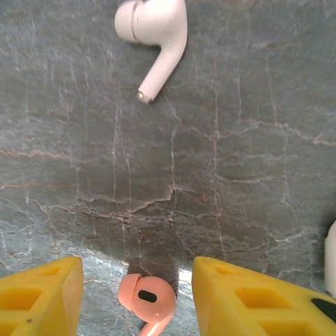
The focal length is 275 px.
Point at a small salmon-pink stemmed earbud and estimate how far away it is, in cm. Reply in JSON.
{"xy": [147, 299], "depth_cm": 9.4}
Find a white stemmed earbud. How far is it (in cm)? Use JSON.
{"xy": [154, 31], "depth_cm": 8.2}
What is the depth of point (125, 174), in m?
0.102
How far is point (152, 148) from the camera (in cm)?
9.8
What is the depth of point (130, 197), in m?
0.103
